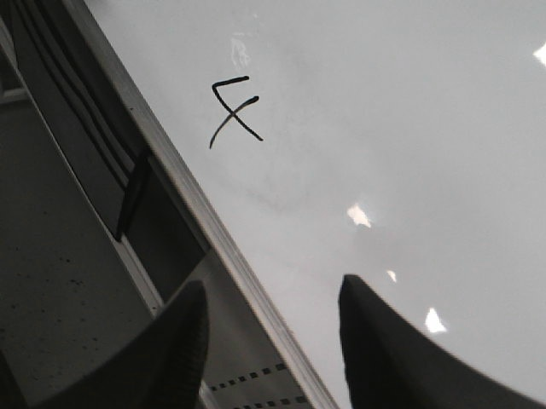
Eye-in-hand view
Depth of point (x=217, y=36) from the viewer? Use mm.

I'd estimate 370mm.

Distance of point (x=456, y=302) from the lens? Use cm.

About 30.9cm.

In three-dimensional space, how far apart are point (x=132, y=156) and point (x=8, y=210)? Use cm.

Roughly 77.1cm in a straight line.

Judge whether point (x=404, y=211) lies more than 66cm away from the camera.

No.

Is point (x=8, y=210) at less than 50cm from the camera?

No.

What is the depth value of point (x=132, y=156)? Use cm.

It's roughly 52.1cm from the lens.

